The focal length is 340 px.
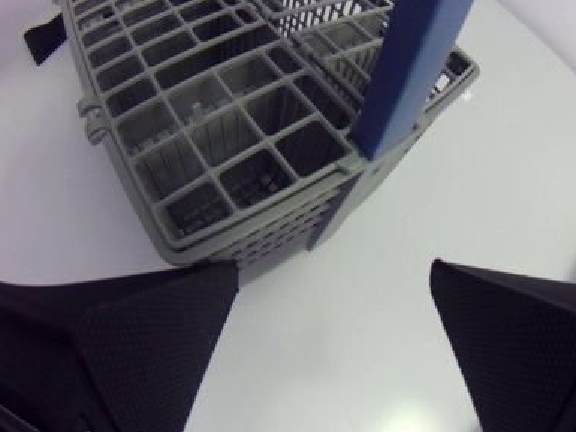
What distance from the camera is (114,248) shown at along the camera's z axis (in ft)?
0.655

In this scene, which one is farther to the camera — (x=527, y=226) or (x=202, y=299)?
(x=527, y=226)

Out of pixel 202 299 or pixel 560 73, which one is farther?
pixel 560 73

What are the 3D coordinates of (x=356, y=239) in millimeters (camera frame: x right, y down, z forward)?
(45, 16, 219)

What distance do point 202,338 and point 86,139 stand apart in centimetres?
20.8

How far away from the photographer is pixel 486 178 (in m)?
0.248

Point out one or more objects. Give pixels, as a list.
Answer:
- basket (232, 106)

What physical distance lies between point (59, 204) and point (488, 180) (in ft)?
1.102

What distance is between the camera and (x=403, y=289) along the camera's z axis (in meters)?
0.210

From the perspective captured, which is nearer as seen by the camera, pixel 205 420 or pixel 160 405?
pixel 160 405

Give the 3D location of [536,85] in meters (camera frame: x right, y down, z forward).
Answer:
(0.297, -0.154, 0.309)

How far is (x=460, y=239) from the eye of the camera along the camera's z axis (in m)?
0.226

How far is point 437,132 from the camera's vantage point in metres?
0.260

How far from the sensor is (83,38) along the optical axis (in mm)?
110

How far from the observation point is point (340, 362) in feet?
0.623

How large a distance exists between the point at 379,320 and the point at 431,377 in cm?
5.4

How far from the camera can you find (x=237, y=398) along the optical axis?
0.580ft

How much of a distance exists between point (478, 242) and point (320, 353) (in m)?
0.141
